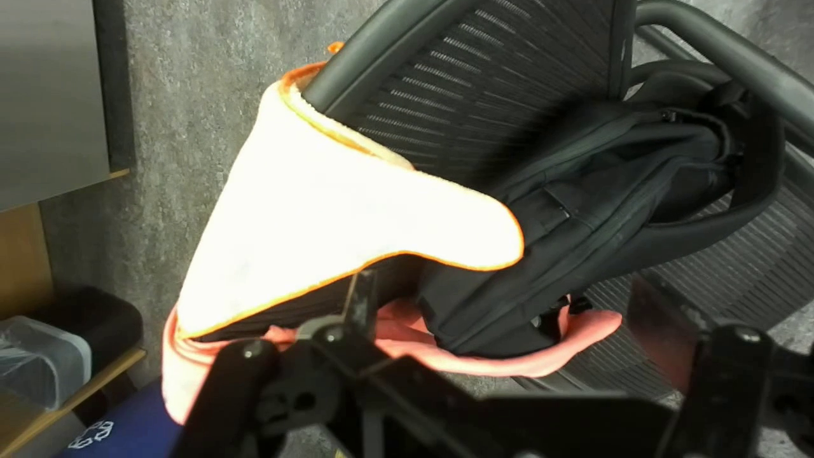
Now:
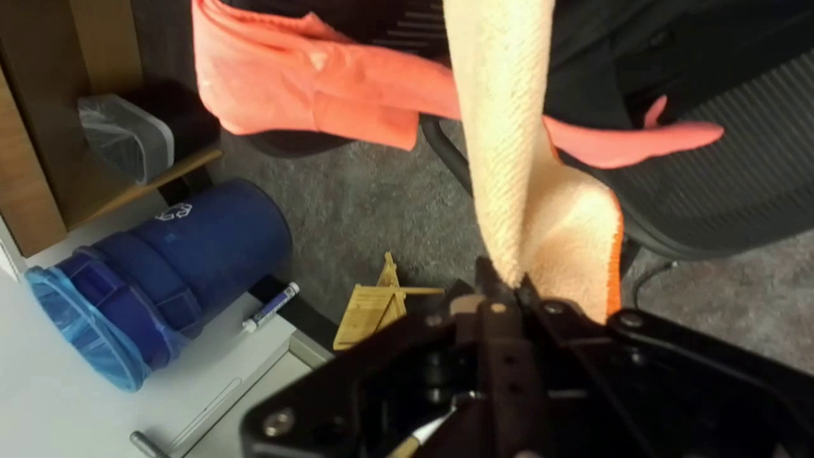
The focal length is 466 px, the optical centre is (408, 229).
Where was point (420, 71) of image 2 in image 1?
hidden
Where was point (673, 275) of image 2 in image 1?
hidden
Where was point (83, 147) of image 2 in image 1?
out of view
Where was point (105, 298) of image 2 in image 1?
out of view
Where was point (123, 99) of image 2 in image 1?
[31, 319]
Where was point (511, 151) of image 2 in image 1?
out of view
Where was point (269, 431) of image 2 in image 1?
on the gripper
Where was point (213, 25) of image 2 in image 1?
[184, 361]
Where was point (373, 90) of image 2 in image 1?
hidden
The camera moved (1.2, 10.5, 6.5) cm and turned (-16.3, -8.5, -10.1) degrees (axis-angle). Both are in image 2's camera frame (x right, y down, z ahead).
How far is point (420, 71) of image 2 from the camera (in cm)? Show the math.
Same point in image 1: hidden, so can't triangulate
Estimated depth ~ 35.0 cm
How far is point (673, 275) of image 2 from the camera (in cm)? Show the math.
Same point in image 1: hidden, so can't triangulate
Estimated depth ~ 124.0 cm
